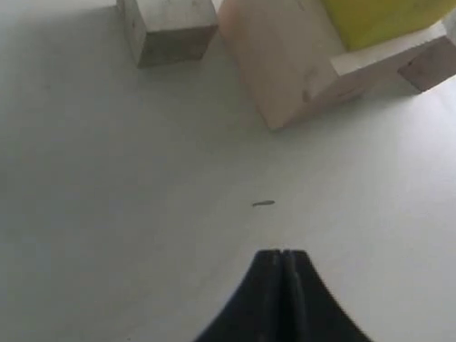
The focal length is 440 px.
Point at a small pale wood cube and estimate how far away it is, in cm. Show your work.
Position in the image: (165, 4)
Opposite edges: (123, 18), (213, 6)
Apparent span = sqrt((213 - 123)**2 + (18 - 6)**2) = 91 px
Actual span ~ 4.9 cm
Distance from the camera = focal length * actual span / apparent span = 440 * 4.9 / 91 = 23.7 cm
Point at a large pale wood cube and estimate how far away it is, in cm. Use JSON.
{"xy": [299, 71], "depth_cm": 22.1}
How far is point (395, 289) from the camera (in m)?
0.276
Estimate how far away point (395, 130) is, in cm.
30.9
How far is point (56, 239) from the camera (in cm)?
20.9
